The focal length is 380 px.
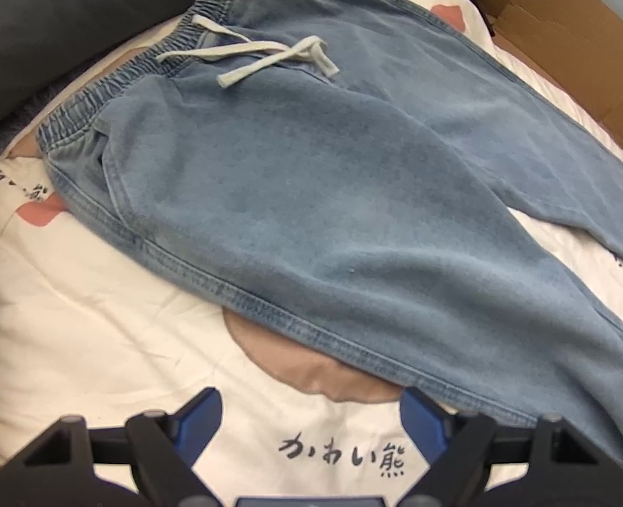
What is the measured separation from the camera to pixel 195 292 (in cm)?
25.5

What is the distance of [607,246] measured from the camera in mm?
375

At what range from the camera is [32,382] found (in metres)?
0.204

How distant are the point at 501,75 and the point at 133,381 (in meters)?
0.596

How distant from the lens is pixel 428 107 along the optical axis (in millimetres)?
386

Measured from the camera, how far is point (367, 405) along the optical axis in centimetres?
25.0

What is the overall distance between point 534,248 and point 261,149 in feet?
0.850

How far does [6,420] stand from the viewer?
0.603 ft

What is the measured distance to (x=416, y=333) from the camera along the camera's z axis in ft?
0.879

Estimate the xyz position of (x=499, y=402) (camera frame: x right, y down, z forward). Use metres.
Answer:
(0.150, 0.114, 0.259)

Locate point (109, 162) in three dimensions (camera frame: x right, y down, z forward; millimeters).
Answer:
(-157, -76, 264)

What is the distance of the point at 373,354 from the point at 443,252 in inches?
3.97

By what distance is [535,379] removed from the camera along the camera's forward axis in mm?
278

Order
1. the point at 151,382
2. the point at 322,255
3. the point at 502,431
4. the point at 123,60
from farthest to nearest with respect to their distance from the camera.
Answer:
the point at 123,60, the point at 322,255, the point at 151,382, the point at 502,431

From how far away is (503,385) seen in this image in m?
0.271

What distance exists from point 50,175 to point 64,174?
1.8 cm

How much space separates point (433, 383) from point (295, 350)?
10.4 cm

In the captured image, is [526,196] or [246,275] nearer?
[246,275]

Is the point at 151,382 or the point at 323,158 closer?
the point at 151,382

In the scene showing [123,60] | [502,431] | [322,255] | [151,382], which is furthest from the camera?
[123,60]

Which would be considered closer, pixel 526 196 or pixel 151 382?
pixel 151 382

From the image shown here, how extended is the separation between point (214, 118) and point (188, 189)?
82mm

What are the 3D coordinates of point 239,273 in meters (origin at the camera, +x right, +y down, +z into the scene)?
(-0.049, 0.013, 0.255)
